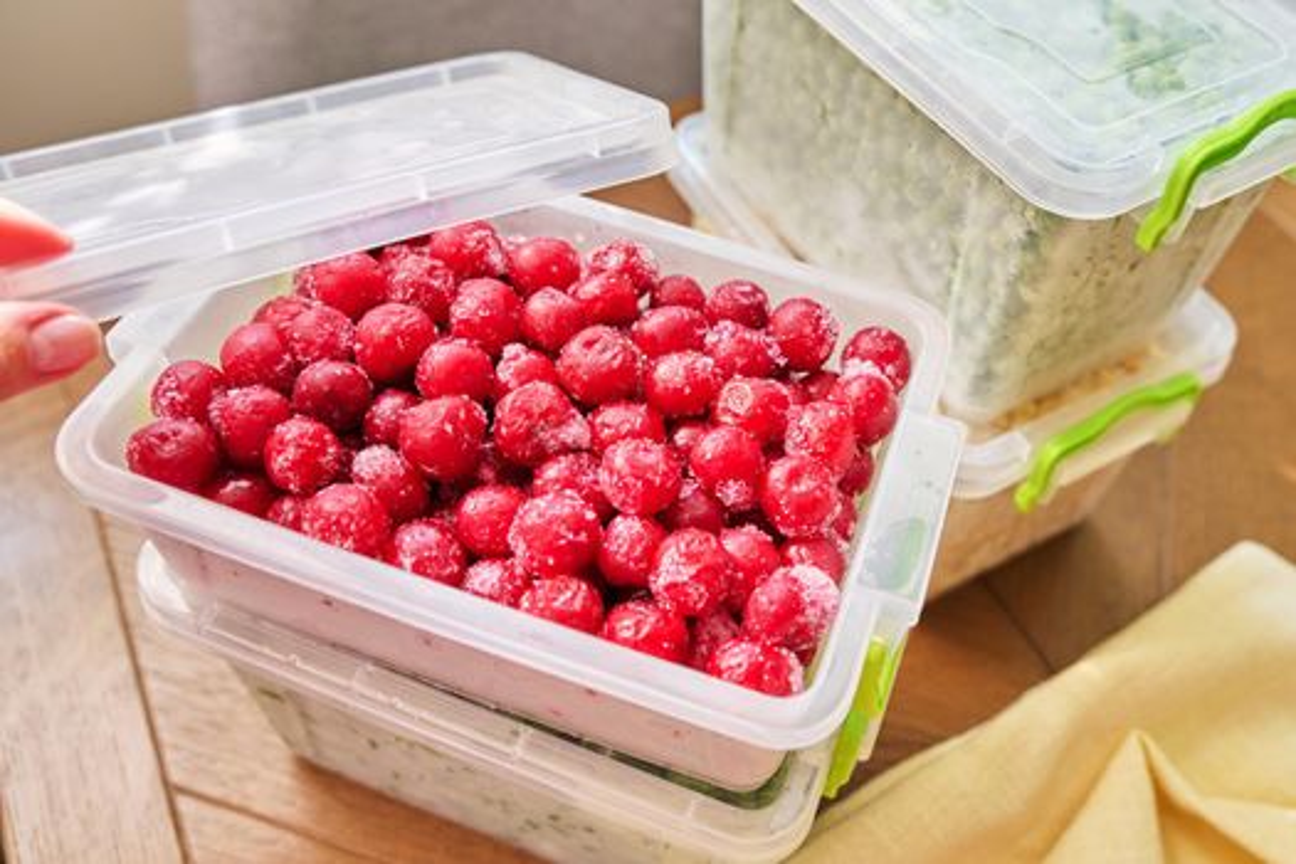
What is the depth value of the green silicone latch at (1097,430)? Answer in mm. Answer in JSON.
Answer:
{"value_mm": 508}
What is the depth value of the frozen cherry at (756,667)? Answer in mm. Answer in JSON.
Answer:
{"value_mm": 402}
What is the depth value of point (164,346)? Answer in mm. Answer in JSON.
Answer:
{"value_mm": 457}
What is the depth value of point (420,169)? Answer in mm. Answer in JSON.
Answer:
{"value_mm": 434}
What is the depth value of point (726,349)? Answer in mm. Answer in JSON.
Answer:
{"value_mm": 455}
